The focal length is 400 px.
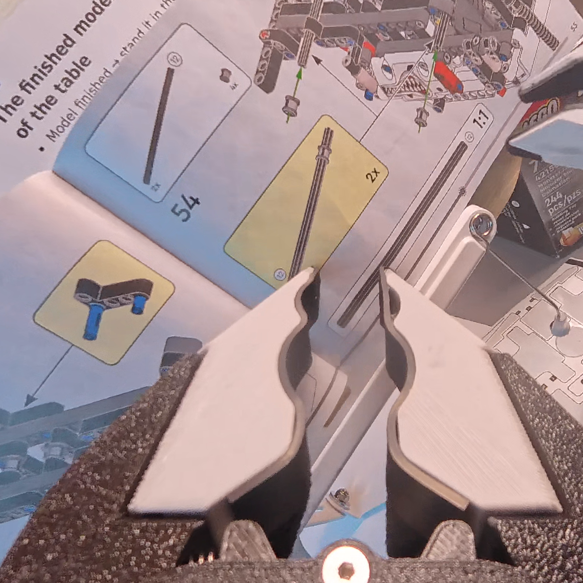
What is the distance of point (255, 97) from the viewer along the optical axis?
0.517 ft

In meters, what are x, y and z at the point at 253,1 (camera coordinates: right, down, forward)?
(-0.010, -0.104, 0.157)

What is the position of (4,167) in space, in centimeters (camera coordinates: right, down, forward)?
(-8.8, -3.9, 15.1)

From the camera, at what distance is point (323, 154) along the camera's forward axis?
0.161 meters

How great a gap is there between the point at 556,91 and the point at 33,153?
19.0 cm

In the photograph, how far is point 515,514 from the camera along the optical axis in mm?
56

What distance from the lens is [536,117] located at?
0.208m

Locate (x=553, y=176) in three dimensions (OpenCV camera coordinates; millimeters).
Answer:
(179, -78, 250)

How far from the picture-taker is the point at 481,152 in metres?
0.167

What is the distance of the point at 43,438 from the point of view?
0.473 ft

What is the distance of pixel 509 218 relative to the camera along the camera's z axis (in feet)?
0.994

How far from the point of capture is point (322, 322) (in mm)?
159

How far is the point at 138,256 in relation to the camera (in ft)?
0.493

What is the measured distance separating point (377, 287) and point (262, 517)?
0.363 feet
